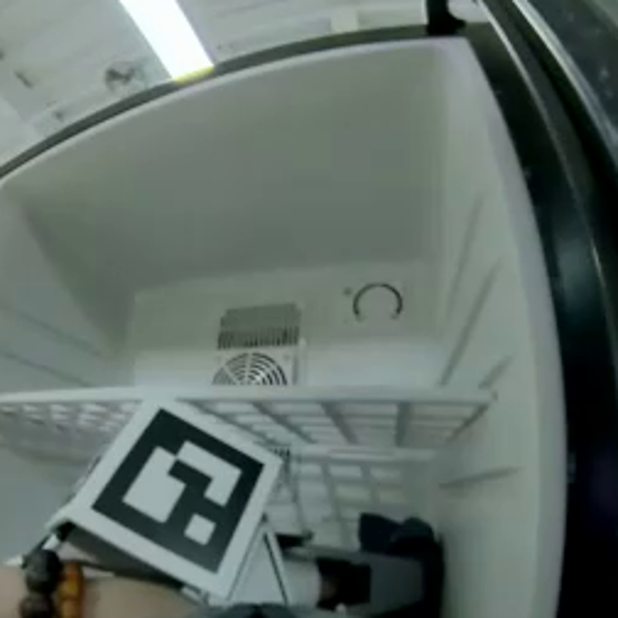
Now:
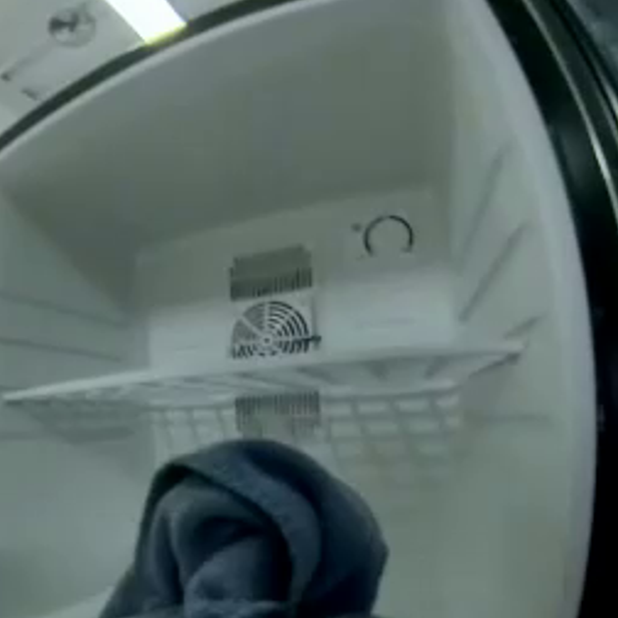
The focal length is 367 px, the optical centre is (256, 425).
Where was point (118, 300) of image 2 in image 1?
[111, 335]
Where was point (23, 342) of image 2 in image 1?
[4, 351]
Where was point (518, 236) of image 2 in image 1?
[492, 276]
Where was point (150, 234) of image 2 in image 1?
[151, 275]
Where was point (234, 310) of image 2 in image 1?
[218, 358]
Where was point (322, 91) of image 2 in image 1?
[322, 150]
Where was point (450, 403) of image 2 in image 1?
[425, 474]
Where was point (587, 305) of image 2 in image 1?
[558, 339]
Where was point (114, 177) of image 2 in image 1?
[121, 211]
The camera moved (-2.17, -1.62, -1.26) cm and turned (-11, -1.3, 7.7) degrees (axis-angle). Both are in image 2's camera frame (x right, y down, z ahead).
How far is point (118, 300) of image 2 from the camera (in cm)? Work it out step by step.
Match in image 1: (111, 335)
Lens distortion: too large to triangulate
Depth by eye: about 39.8 cm
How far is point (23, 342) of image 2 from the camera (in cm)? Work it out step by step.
Match in image 1: (4, 351)
Lens distortion: too large to triangulate
Depth by eye: about 28.9 cm
